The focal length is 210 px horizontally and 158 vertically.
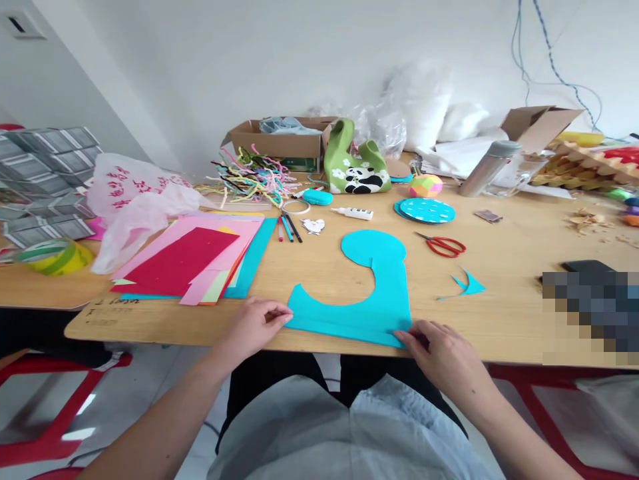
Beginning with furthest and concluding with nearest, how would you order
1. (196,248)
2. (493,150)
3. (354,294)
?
(493,150), (196,248), (354,294)

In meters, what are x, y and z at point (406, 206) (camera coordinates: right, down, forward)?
(0.255, -0.129, 0.615)

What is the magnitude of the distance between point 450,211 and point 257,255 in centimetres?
54.3

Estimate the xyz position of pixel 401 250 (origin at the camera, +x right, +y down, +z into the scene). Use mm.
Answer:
(189, 33, 485)

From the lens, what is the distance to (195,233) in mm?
526

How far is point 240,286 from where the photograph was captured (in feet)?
1.320

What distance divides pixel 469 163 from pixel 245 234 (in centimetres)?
86.8

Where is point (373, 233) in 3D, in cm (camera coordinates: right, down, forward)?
(13.7, -2.0, 53.6)

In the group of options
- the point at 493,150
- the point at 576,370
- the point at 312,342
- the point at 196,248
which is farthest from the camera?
the point at 576,370

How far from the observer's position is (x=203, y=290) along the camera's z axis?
0.394 meters

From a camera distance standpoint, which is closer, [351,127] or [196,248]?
[196,248]

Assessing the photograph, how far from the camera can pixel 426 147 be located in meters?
0.978

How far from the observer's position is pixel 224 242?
49.9 cm

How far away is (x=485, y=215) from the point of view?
1.974ft

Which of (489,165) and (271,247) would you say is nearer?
(271,247)

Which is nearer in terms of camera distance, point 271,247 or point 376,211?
point 271,247

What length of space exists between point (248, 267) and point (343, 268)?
0.201 meters

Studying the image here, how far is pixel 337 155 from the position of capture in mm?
665

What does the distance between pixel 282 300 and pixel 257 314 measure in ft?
0.298

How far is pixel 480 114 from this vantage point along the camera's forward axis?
0.892m

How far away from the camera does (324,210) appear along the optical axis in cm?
61.8

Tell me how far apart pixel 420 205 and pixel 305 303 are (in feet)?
1.618

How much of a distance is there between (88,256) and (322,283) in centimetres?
55.5
